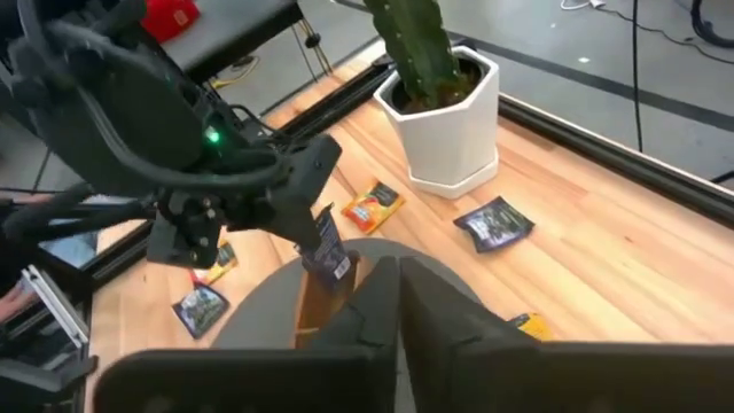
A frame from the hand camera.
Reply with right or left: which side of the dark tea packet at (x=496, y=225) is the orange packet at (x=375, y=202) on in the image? left
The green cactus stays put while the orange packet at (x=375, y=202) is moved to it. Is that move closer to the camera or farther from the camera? closer
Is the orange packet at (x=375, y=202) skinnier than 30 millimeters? no
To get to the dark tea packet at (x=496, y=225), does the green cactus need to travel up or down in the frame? down
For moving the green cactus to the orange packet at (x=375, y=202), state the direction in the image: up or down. down
